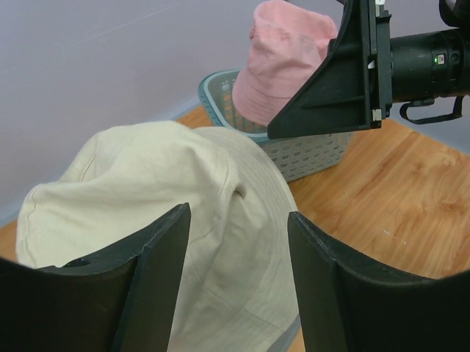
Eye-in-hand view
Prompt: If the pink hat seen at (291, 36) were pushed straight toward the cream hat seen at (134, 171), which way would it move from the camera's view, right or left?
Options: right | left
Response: left

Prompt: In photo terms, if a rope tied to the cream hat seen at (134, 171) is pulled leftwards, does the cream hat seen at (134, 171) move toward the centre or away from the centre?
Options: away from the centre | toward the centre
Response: away from the centre

